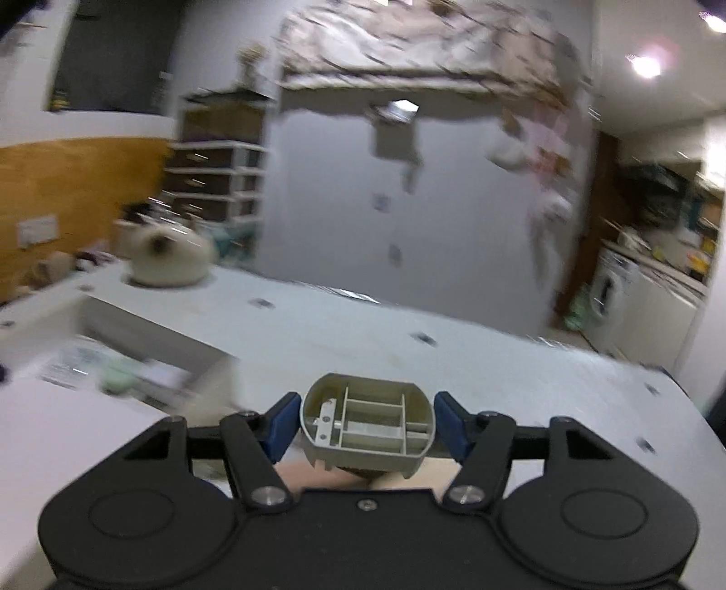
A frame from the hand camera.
**Question:** Would you say the spot at (281, 146) lies more than 2300 mm from where the camera is? Return a boolean.
**Answer:** False

**Question:** Would you say the spot at (263, 76) lies more than 600 mm from where the camera is? Return a boolean.
**Answer:** True

**Question:** Would you say the spot at (453, 495) lies more than 29 mm from where the camera is? Return a boolean.
**Answer:** True

**Question:** Would you say the spot at (340, 146) lies more than 540 mm from where the camera is? Return a boolean.
**Answer:** True

**Question:** Would you say the spot at (437, 46) lies more than 1500 mm from where the camera is? Return a boolean.
**Answer:** False

